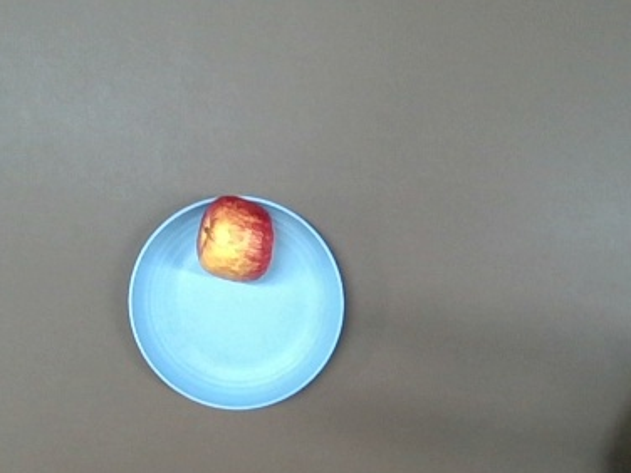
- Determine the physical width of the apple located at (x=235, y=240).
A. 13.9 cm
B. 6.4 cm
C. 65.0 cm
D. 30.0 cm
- B
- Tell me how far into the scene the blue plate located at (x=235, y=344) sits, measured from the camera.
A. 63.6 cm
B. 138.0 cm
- A
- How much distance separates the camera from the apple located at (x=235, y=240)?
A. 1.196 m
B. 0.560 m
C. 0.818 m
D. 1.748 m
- B
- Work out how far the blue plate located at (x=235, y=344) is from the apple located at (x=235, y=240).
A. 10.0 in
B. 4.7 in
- B
